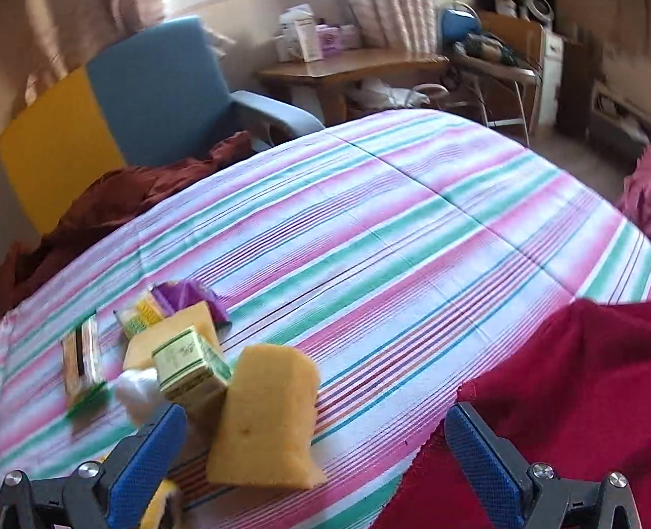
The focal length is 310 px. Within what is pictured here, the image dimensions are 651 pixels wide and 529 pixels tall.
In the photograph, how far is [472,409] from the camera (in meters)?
0.094

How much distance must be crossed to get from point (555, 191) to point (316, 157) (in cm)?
32.9

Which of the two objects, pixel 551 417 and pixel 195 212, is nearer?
pixel 551 417

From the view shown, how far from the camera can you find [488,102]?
1.442 metres

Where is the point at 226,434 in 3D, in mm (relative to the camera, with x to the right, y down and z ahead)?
(-51, 85, 136)

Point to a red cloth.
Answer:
(570, 439)

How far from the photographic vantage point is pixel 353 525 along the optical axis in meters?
0.127

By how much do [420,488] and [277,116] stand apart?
2.247 ft

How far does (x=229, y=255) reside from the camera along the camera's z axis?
1.012 ft

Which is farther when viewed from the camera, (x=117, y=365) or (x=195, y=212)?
(x=195, y=212)

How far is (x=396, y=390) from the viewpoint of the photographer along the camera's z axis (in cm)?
18.4

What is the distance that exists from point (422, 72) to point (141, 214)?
41.21 inches

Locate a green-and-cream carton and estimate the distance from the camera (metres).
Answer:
[190,363], 0.140 metres

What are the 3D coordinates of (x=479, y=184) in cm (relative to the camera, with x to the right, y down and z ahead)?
(18.3, -10.2, 33.4)

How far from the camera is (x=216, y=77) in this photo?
2.583ft

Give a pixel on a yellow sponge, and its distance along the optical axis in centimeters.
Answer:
(266, 418), 13.5 centimeters

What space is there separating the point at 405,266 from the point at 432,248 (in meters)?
0.035

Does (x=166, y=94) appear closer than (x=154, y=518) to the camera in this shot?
No

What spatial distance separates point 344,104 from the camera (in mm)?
871

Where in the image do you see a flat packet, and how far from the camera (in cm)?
(81,363), 21.8 cm

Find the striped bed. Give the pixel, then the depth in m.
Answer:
(418, 241), 0.279 m

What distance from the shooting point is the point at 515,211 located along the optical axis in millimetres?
293
